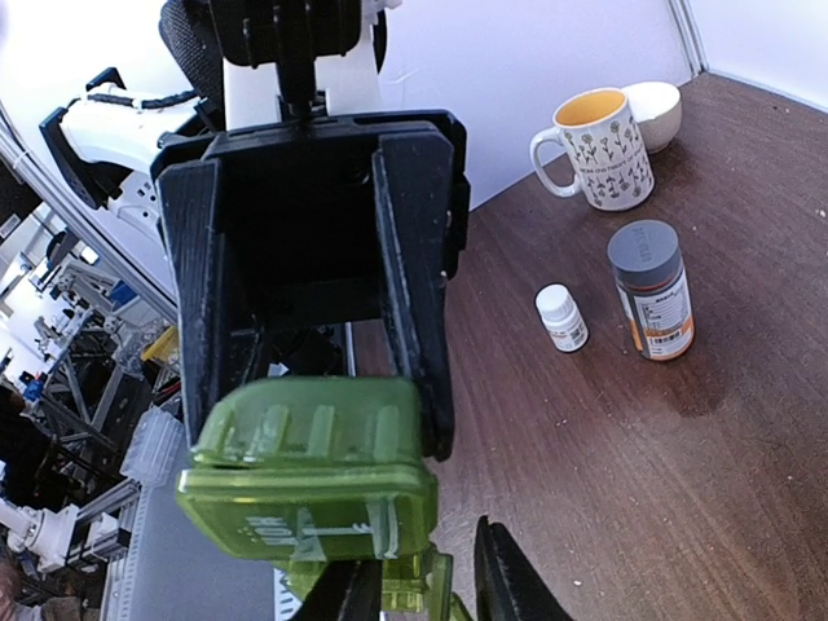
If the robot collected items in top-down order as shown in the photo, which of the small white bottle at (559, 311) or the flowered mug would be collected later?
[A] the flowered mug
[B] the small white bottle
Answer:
[B]
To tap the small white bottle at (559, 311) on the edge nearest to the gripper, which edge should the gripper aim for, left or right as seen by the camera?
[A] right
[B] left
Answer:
[B]
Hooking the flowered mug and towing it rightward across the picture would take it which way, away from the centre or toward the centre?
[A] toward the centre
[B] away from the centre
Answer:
[B]
